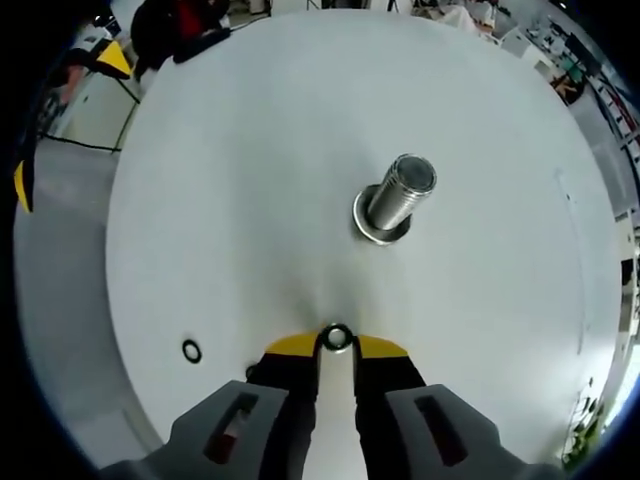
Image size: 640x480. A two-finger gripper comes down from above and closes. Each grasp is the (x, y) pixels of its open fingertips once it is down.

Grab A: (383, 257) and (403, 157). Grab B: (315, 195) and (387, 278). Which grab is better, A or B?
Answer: A

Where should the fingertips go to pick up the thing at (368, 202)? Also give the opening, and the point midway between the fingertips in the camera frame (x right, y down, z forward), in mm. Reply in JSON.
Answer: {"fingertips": [[357, 179], [423, 230]], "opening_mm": 41, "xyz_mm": [31, -19, 98]}

